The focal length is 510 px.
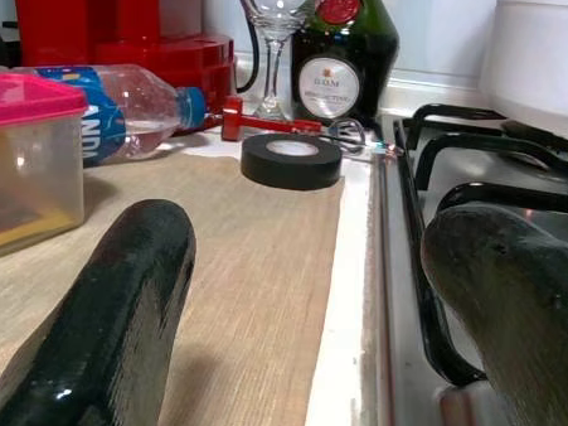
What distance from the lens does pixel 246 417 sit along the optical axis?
0.152 meters

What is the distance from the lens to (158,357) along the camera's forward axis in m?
0.078

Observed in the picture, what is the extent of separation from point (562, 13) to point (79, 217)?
0.328 meters

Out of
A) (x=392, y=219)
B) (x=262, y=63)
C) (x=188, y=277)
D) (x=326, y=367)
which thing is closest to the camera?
(x=188, y=277)

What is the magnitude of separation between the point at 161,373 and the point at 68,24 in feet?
1.248

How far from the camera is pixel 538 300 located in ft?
0.230

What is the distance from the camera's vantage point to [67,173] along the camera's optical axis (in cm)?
24.5

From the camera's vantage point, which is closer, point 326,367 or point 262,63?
point 326,367

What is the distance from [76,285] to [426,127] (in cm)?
44.2

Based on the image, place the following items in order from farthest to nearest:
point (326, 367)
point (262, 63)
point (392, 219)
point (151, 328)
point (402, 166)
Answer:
point (262, 63), point (402, 166), point (392, 219), point (326, 367), point (151, 328)

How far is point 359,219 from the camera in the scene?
304mm

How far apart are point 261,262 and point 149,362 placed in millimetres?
170

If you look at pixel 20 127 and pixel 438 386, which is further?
pixel 20 127

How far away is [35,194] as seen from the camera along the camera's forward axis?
0.764ft

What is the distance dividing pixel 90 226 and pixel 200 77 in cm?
21.8

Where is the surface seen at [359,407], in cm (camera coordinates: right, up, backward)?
(2.5, -6.3, -16.4)

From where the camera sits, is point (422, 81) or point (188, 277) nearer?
point (188, 277)

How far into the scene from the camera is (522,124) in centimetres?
39.3

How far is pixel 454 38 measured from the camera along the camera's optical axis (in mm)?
554

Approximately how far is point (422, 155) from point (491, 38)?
0.478 feet

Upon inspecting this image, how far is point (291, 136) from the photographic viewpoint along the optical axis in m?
0.395

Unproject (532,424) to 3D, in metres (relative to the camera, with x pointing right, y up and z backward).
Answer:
(0.036, -0.030, -0.074)

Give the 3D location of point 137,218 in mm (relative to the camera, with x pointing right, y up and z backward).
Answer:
(-26, -1, -90)
